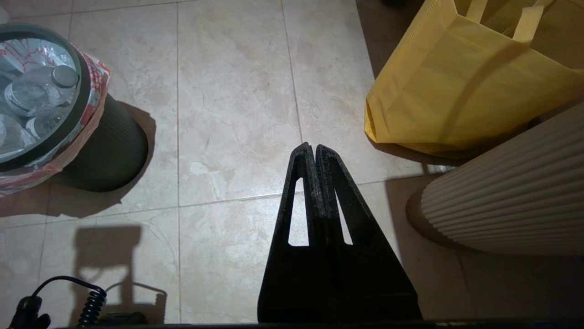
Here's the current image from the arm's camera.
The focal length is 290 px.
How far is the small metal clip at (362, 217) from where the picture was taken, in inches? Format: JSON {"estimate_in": null}
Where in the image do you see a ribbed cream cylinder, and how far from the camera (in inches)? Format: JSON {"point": [511, 192], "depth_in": 14.4}
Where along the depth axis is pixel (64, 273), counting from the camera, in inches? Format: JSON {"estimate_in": 25.5}
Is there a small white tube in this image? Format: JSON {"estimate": false}
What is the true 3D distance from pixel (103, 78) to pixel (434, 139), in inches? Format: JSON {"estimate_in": 24.9}
